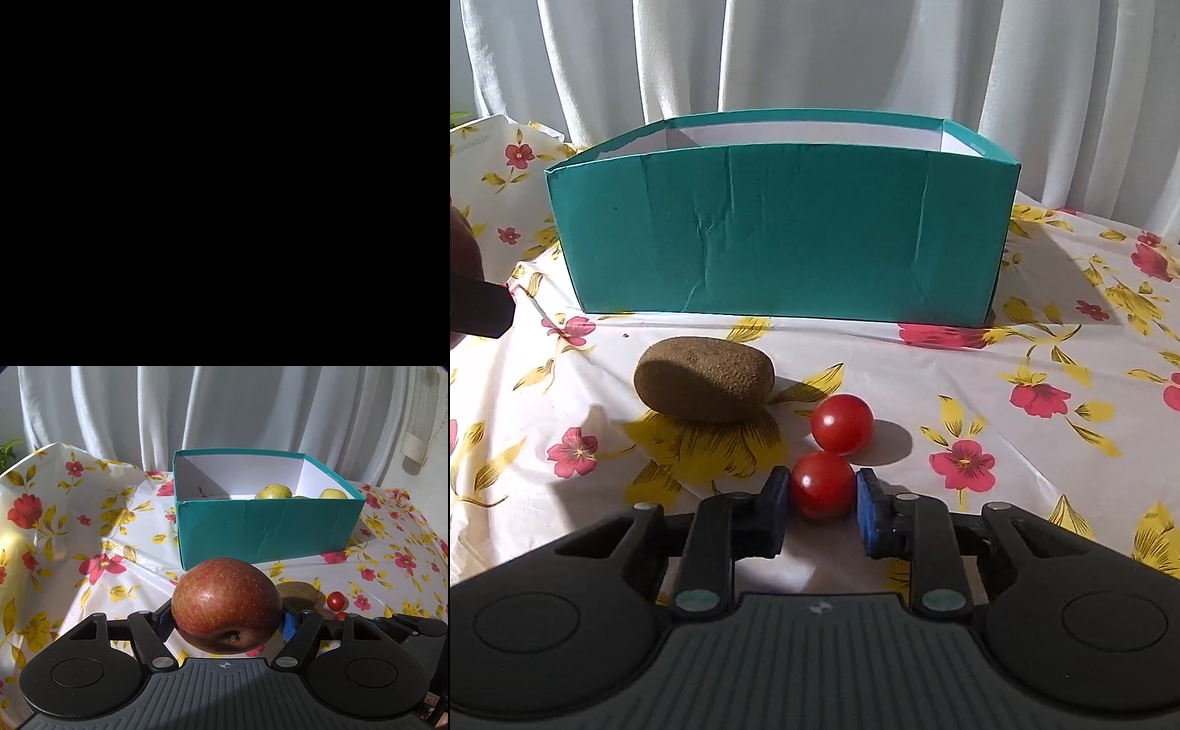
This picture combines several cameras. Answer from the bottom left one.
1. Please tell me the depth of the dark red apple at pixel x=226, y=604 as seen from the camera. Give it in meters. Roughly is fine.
0.09 meters
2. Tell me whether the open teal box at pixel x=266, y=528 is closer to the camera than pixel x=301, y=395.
yes
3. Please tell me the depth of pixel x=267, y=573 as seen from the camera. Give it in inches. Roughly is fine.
12 inches
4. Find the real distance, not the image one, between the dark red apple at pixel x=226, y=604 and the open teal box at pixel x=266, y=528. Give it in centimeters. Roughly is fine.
18 centimeters
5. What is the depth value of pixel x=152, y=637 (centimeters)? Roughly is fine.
7 centimeters
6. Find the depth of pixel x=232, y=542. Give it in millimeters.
265 millimeters
